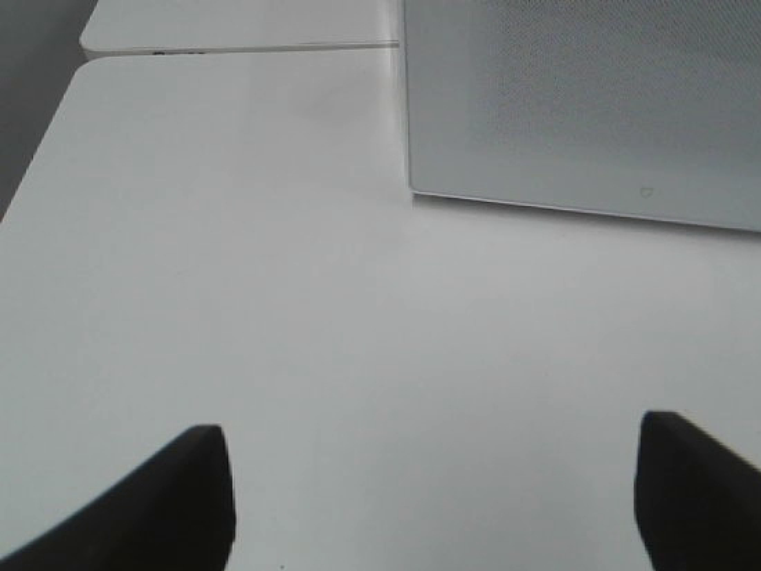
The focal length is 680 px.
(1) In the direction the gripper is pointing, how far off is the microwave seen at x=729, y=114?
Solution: approx. 33.3 cm
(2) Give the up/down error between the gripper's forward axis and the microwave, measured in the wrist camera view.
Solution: 3.0 cm up
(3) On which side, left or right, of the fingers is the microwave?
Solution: right
